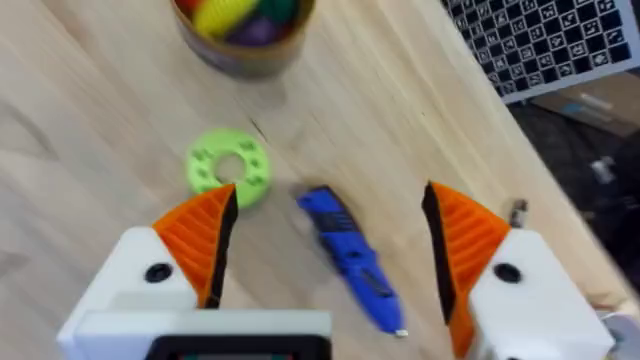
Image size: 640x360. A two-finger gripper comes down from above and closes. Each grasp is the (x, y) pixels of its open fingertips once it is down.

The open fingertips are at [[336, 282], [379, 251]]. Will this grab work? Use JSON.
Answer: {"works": true}

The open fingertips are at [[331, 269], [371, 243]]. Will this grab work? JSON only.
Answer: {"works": true}

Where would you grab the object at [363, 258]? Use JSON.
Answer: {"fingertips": [[330, 274], [374, 242]]}

